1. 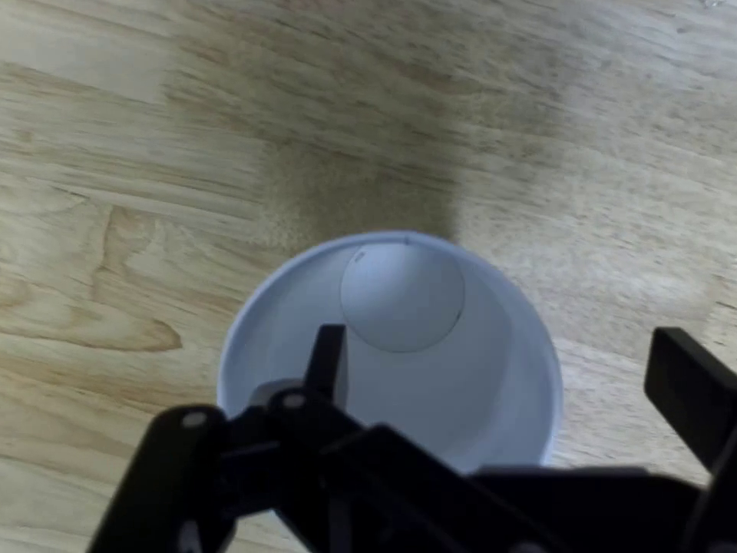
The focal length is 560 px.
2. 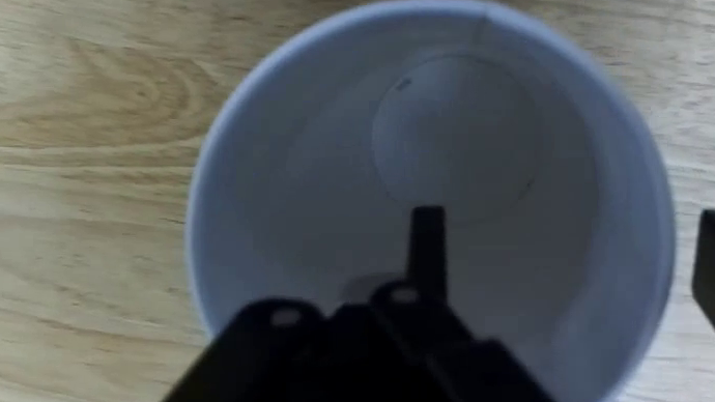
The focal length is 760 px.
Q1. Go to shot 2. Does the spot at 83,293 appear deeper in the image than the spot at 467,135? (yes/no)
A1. Yes

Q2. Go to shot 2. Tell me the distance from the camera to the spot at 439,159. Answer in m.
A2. 0.252 metres or so.

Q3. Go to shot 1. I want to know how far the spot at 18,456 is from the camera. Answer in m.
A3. 0.313 metres from the camera.

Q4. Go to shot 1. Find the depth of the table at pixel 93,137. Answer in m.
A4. Looks like 0.274 metres.

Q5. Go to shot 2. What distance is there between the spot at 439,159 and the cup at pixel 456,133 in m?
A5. Roughly 0.011 metres.

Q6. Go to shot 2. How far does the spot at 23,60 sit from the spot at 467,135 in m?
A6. I'd say 0.163 metres.

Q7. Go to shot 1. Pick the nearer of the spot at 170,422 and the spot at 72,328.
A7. The spot at 170,422 is nearer.

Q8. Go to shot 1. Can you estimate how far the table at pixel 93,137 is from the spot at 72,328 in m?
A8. approx 0.097 metres

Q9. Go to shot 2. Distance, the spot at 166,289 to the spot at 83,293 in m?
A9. Roughly 0.032 metres in a straight line.

